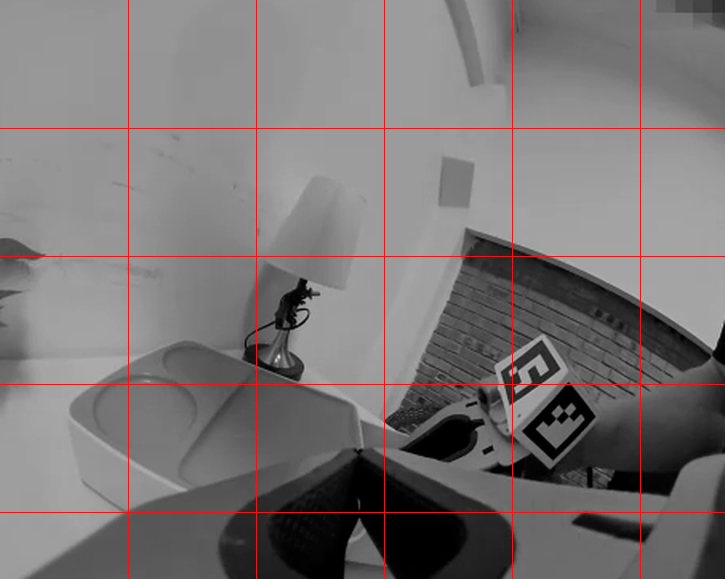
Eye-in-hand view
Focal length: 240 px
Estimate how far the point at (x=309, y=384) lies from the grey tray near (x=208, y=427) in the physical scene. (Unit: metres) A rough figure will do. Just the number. 0.33
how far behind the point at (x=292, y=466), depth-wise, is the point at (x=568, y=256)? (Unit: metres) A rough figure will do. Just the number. 0.84
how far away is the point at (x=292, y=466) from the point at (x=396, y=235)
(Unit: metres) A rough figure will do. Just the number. 0.92
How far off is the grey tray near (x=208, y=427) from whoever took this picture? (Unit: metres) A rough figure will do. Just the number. 0.16
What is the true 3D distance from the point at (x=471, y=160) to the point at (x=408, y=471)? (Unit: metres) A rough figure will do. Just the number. 1.19
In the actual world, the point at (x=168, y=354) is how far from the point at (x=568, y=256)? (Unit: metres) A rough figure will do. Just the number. 1.35
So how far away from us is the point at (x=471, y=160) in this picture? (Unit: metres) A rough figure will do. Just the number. 0.98
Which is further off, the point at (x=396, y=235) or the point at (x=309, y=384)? point at (x=396, y=235)
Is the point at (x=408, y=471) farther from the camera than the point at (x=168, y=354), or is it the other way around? point at (x=168, y=354)
